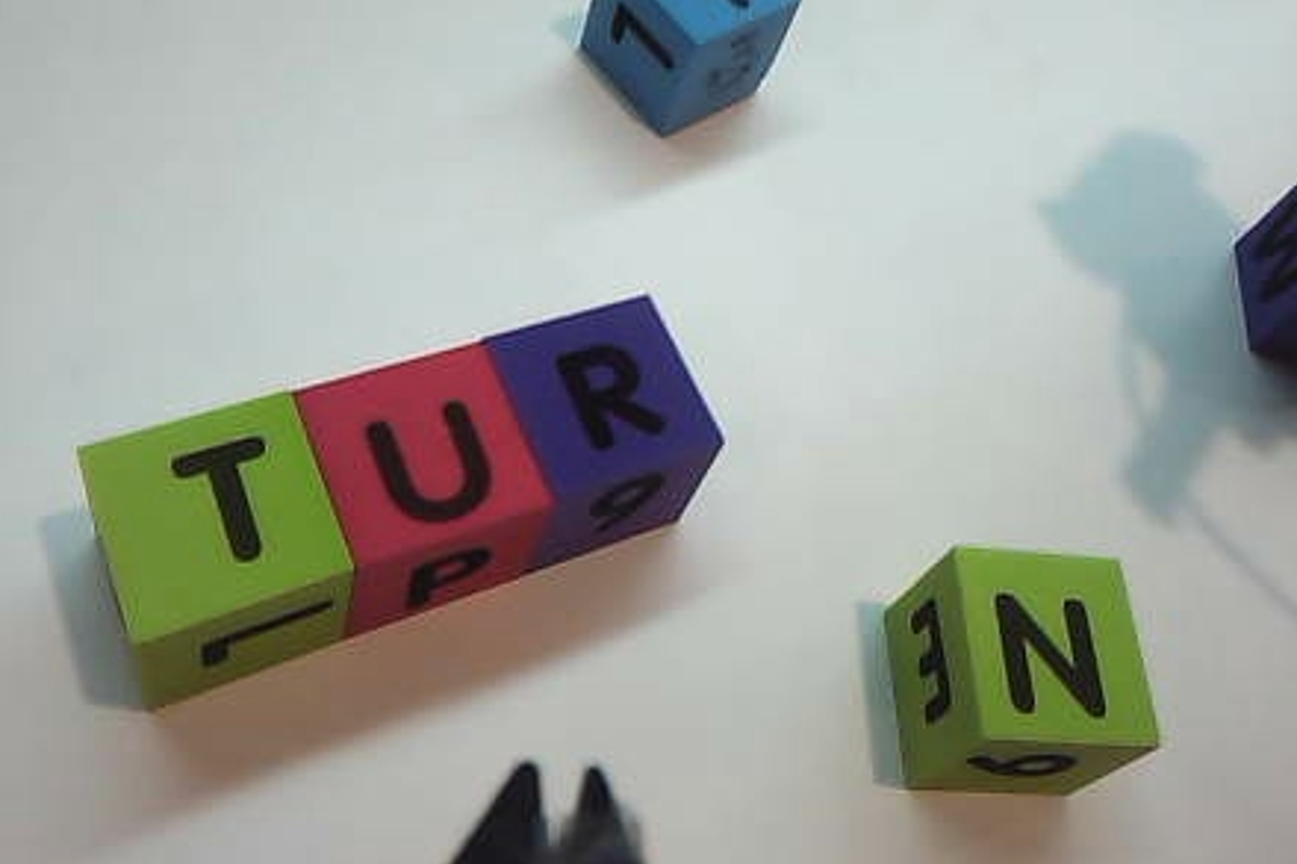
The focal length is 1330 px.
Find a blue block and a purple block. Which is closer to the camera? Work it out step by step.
Blue block: at (691, 13), depth ≈ 45.0 cm
Purple block: at (611, 411), depth ≈ 35.5 cm
Depths: 35.5 < 45.0
Closer to the camera: purple block
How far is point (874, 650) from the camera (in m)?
0.392
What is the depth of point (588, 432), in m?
0.350
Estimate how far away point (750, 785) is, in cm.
36.1
